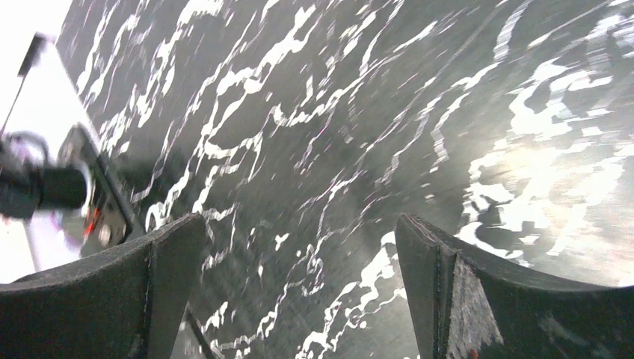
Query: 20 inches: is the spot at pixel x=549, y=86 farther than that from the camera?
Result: No
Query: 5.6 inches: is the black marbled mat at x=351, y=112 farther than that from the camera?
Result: Yes
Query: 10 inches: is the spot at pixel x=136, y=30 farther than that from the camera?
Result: Yes
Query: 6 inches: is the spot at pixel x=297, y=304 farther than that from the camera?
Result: Yes
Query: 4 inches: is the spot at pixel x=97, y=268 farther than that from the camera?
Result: No
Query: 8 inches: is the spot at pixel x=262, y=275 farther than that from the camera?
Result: Yes
